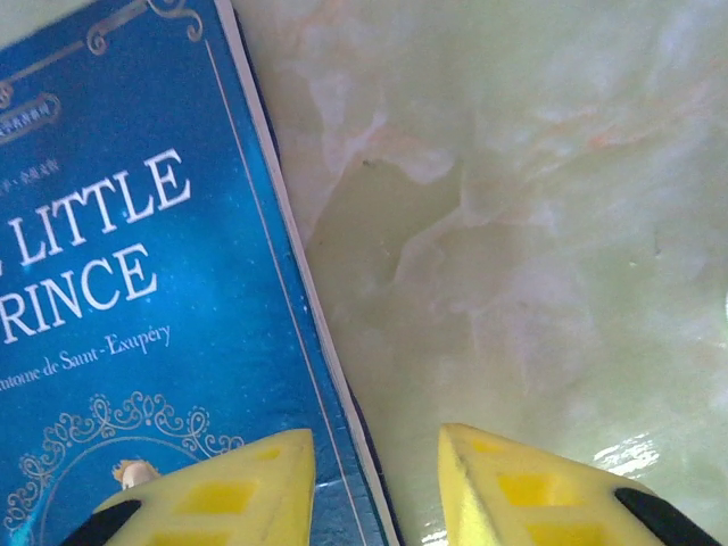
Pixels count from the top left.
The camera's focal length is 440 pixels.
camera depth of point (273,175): 11 cm
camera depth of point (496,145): 11 cm
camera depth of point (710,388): 11 cm
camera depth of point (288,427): 11 cm
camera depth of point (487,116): 12 cm
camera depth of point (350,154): 12 cm
